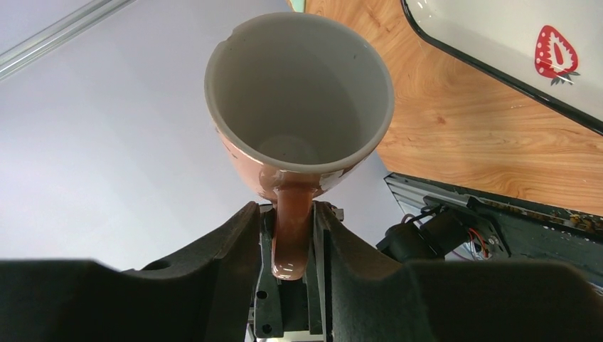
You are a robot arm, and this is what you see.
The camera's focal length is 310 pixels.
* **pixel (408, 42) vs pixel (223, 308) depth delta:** 0.306 metres
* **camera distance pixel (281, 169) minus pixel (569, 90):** -0.110 metres
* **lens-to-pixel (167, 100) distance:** 0.764 metres
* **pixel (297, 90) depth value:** 0.162 metres
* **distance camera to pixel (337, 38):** 0.140 metres
